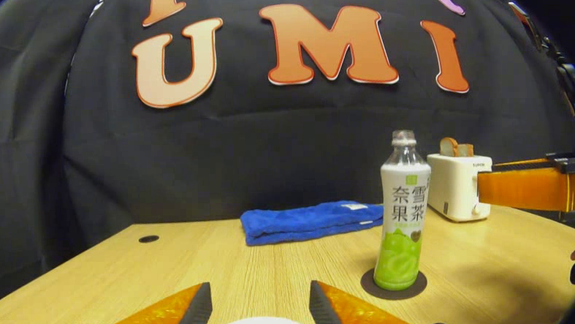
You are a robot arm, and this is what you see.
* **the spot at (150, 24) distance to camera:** 25 inches
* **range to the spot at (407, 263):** 10 inches
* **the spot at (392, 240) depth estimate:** 10 inches
